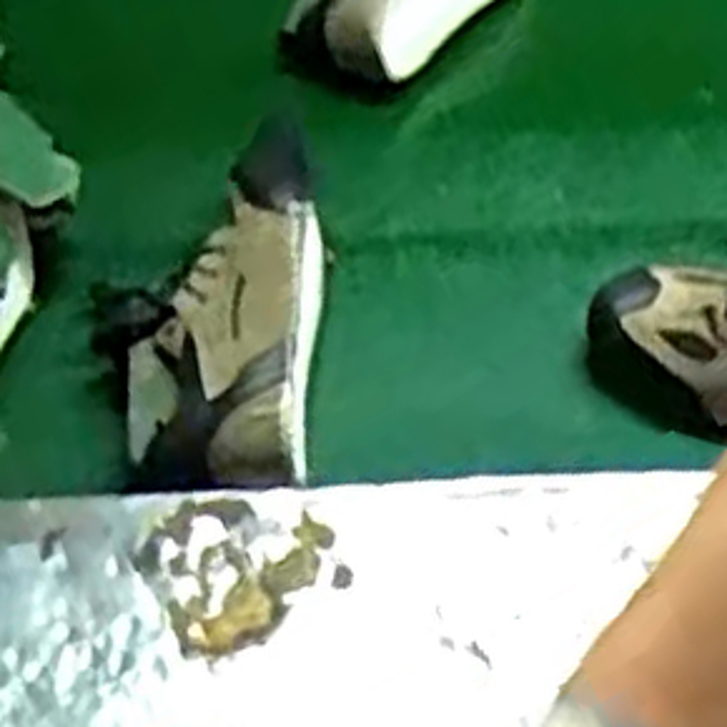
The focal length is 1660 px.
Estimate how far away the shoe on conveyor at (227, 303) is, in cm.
105.8
